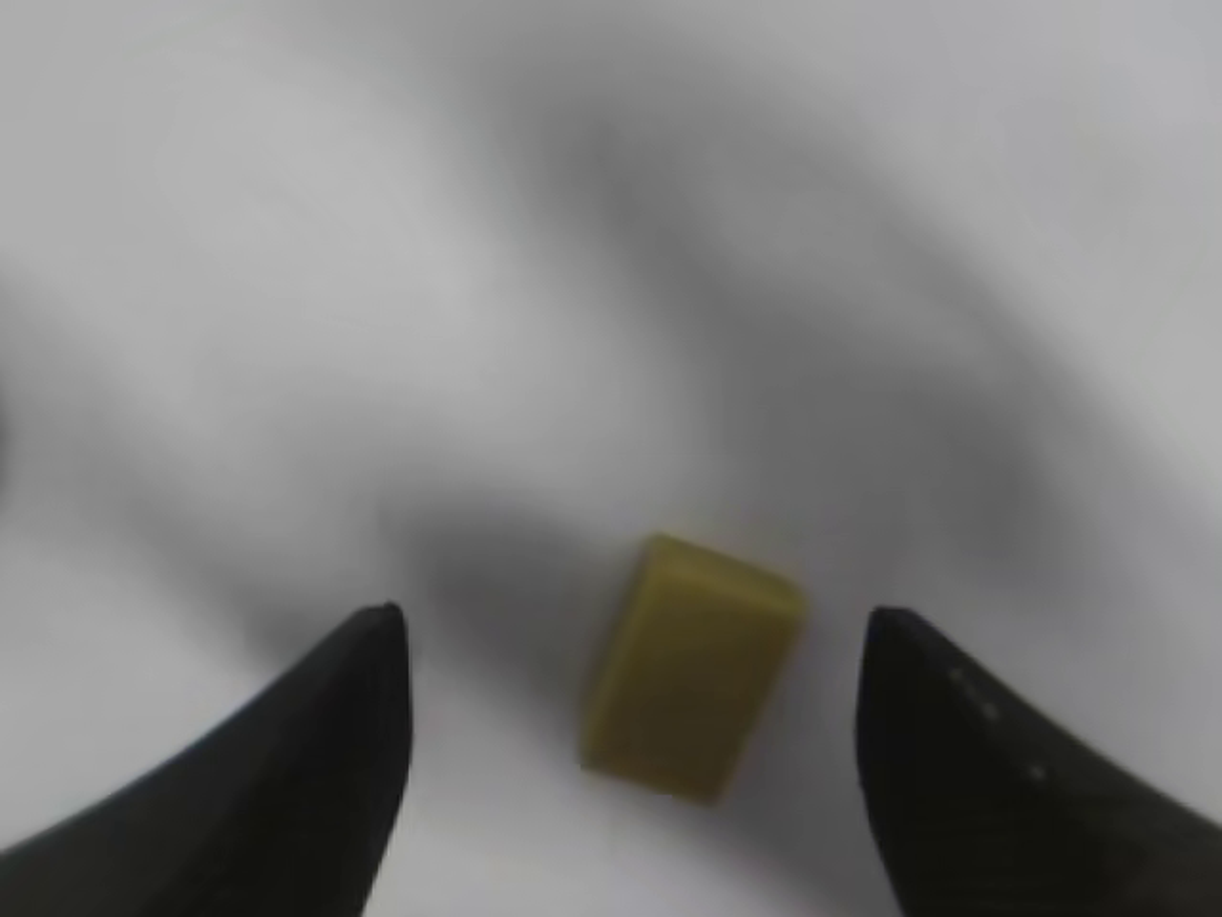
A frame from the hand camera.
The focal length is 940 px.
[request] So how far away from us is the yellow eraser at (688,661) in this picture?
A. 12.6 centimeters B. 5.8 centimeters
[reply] A
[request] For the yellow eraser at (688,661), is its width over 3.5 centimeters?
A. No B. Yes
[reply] A
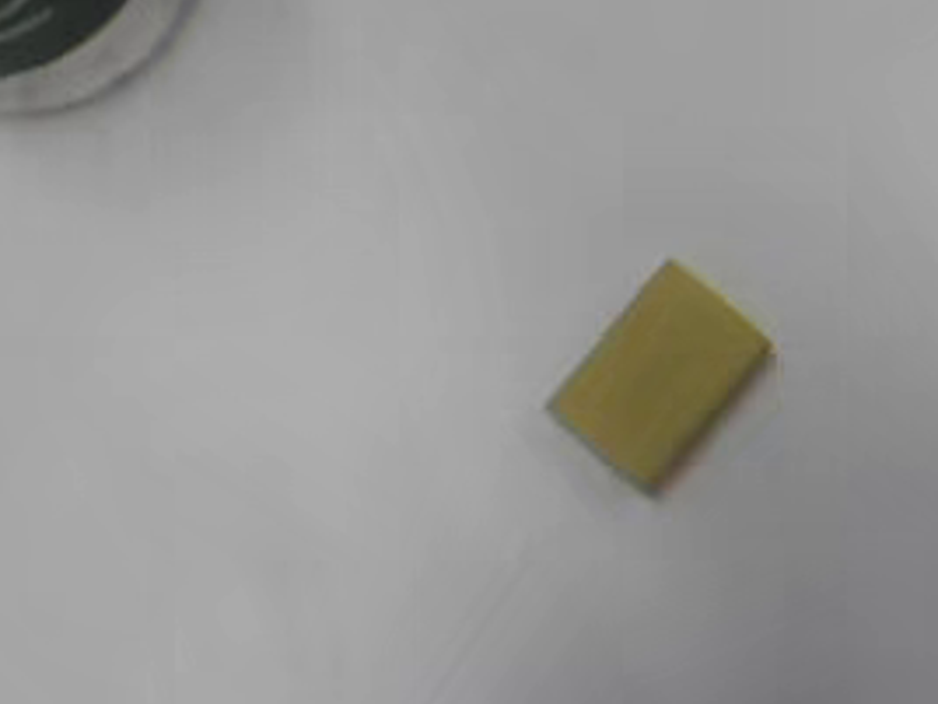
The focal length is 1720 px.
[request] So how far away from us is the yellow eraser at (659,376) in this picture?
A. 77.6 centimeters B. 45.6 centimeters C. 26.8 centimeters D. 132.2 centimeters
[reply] C
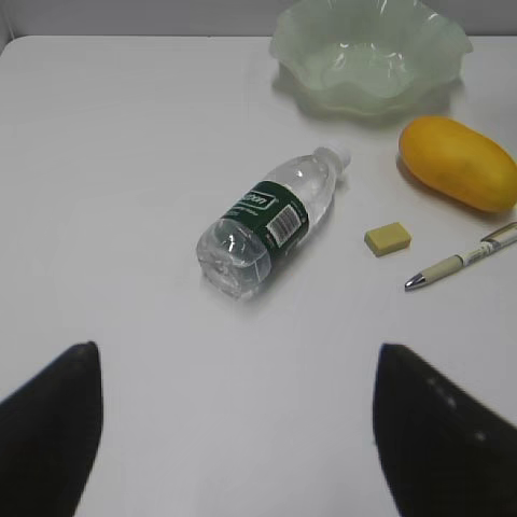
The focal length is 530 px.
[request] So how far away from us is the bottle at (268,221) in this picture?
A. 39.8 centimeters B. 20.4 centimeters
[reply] A
